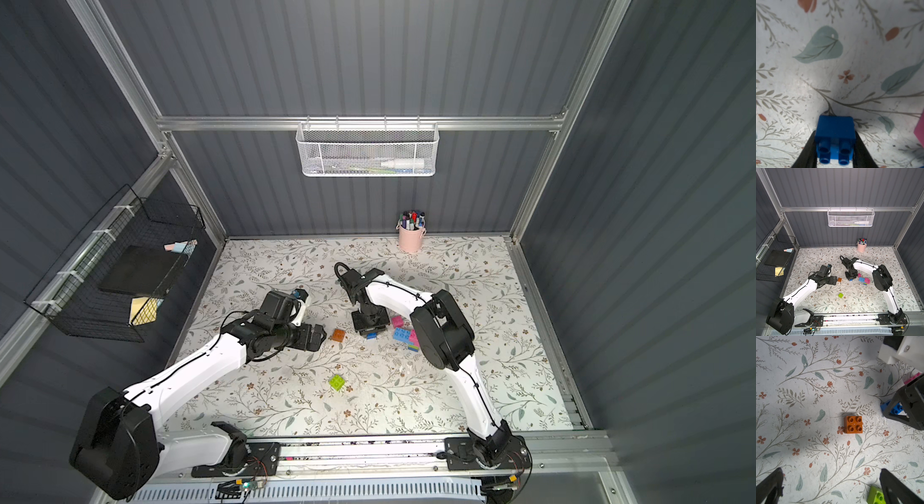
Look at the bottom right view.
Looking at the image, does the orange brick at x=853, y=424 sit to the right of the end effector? yes
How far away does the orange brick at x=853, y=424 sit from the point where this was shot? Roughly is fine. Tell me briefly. About 18 cm.
